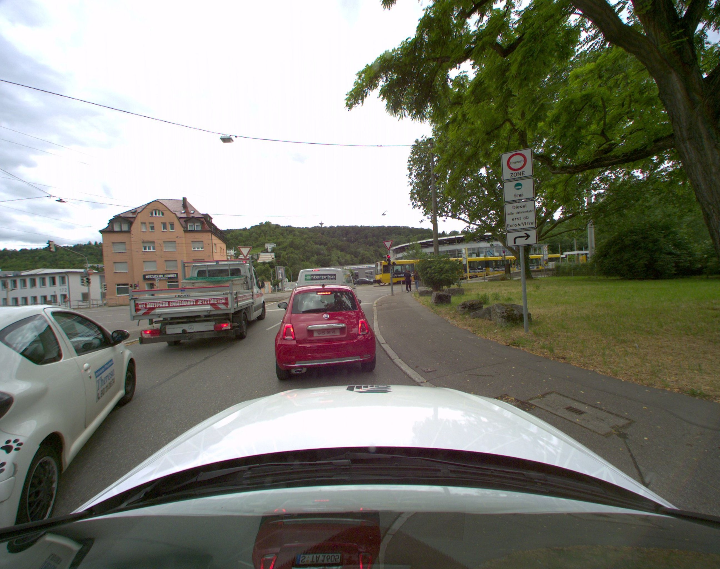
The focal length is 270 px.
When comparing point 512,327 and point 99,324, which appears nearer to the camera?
point 99,324

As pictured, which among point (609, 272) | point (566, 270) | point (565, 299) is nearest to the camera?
point (565, 299)

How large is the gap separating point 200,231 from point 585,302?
5287cm

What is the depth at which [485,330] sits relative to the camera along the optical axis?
21.7ft

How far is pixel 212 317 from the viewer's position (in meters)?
6.60

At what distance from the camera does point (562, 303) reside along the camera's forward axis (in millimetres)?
9139

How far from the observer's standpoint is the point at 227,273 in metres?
8.84

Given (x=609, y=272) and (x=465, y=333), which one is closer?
(x=465, y=333)

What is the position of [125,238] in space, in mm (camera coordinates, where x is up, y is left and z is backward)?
(7092, 38813, -43577)

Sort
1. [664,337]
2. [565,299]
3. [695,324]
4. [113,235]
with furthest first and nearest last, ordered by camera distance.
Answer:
[113,235]
[565,299]
[695,324]
[664,337]

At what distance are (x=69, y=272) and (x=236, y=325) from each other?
82.7m

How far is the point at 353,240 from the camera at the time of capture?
36.8 metres

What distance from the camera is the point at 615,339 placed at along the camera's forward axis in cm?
478

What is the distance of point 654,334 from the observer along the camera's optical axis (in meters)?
4.91

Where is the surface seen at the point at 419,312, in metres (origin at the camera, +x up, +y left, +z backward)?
(-1.11, -2.07, -10.32)

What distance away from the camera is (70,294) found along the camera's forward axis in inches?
1923

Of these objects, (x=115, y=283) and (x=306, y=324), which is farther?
(x=115, y=283)

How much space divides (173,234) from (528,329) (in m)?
53.9

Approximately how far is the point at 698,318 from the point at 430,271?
41.2 ft

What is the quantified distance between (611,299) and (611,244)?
681 inches

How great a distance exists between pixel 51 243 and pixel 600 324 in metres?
36.8

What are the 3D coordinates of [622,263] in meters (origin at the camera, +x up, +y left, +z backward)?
(1.37, -18.44, -19.29)

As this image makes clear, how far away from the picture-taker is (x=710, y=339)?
14.2 ft
